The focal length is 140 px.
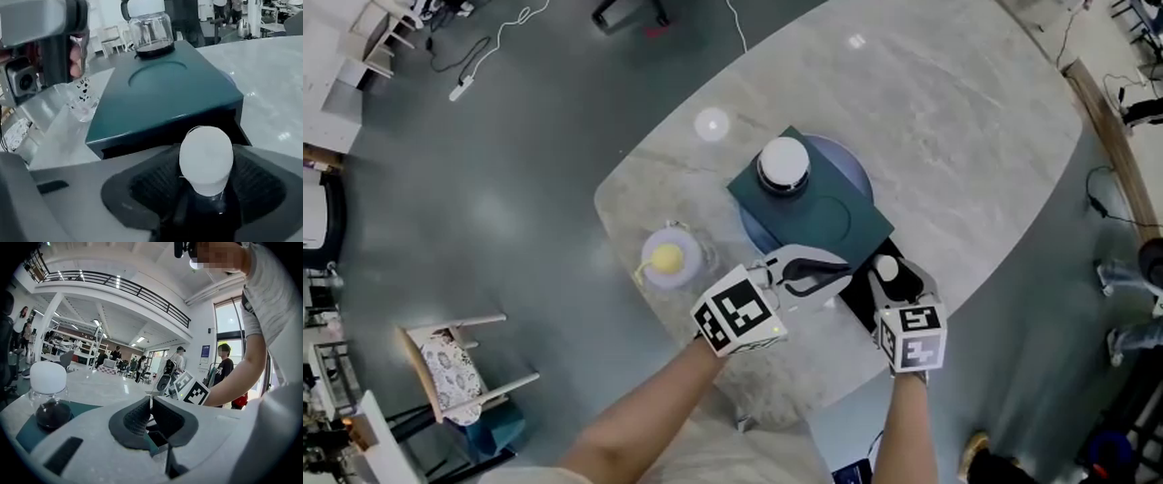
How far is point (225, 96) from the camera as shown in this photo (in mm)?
119

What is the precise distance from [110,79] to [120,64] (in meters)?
0.06

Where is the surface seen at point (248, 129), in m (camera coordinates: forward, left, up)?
(0.189, -0.150, -0.023)

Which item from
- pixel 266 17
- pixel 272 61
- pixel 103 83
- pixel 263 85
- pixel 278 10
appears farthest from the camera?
pixel 266 17

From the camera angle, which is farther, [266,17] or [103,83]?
[266,17]

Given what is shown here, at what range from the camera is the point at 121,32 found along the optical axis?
3.05 meters

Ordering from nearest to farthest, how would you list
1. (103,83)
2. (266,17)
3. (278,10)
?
(103,83) < (278,10) < (266,17)

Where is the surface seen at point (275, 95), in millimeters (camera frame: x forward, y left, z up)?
(202, -249, 38)

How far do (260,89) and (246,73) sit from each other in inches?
3.06

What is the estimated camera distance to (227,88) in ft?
0.41

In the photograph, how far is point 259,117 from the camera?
0.626ft

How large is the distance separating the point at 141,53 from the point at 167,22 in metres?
0.07

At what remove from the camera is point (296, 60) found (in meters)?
0.23

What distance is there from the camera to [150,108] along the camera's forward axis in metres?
0.14

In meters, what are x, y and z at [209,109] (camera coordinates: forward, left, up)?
(0.120, -0.052, 0.009)

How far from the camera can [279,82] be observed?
0.706 ft

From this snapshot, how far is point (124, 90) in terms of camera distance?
18.4 cm

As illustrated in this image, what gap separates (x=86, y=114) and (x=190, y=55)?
0.27 meters

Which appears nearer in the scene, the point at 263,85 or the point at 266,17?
the point at 263,85

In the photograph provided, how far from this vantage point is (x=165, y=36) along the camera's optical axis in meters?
0.21

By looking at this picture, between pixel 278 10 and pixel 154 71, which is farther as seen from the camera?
pixel 278 10

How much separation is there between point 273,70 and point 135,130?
0.37 m

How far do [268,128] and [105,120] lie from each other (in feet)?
0.76
